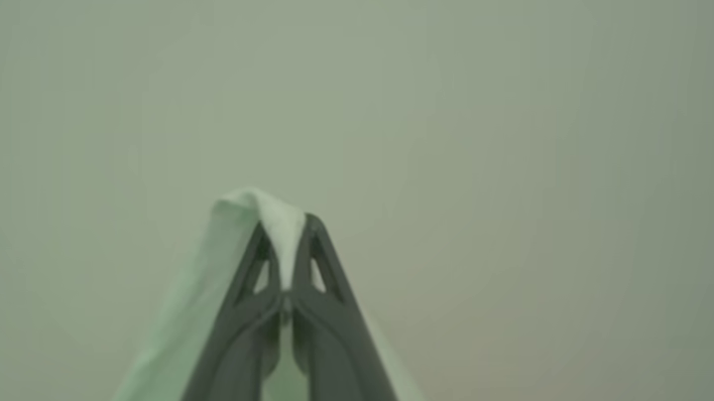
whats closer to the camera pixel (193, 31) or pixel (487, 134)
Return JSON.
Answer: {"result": "pixel (193, 31)"}
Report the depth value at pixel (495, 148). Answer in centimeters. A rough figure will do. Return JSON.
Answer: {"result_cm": 40}
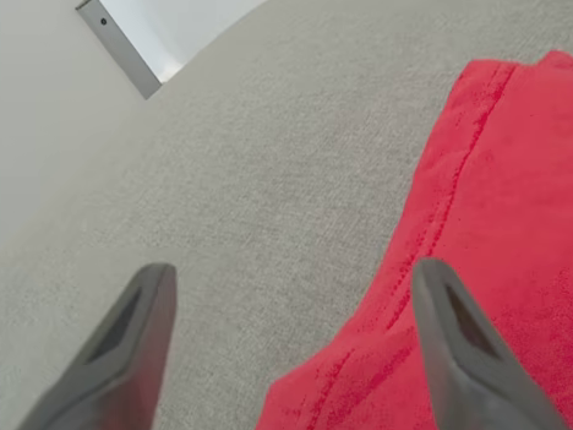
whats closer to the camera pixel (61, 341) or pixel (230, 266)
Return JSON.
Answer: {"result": "pixel (230, 266)"}
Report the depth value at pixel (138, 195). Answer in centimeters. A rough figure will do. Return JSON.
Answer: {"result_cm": 40}
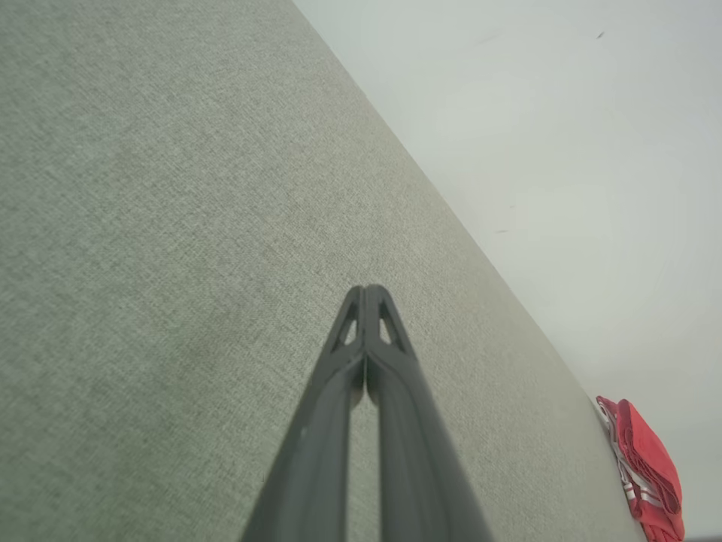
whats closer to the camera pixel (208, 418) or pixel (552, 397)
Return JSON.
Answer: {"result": "pixel (208, 418)"}
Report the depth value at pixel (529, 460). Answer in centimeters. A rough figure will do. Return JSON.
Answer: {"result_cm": 29}
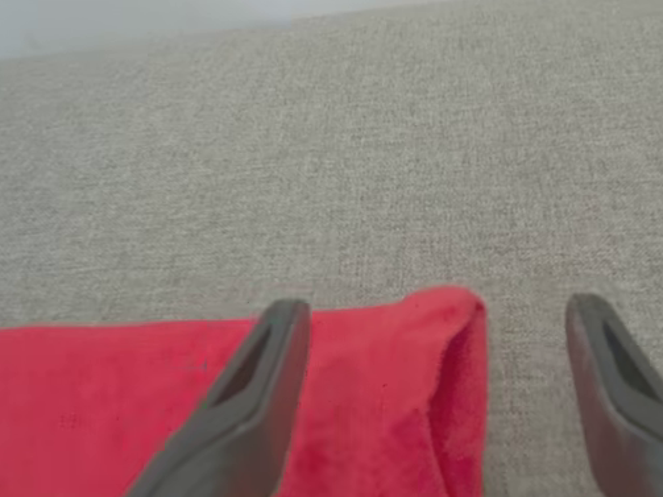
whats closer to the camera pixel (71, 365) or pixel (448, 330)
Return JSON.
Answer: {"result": "pixel (448, 330)"}
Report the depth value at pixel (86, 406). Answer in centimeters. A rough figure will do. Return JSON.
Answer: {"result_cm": 15}
